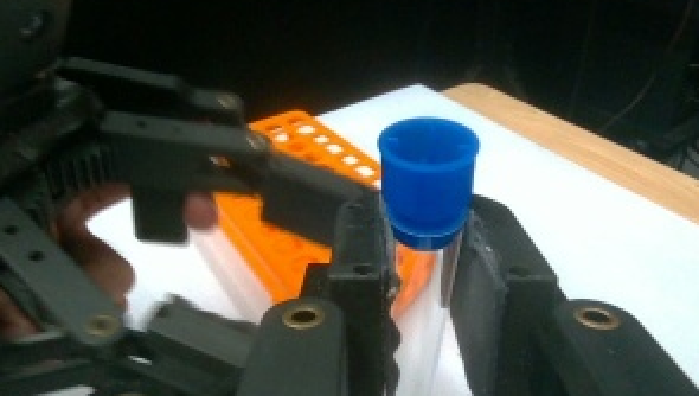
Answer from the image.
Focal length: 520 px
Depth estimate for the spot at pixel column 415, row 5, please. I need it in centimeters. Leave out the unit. 144.5
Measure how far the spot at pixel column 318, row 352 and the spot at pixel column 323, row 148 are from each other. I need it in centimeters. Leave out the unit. 38.1
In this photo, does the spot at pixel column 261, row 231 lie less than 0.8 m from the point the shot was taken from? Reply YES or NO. YES
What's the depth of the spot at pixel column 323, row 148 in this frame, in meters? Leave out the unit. 0.436
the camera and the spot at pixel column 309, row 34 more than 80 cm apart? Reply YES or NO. YES
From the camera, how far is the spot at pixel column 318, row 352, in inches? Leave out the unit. 2.4
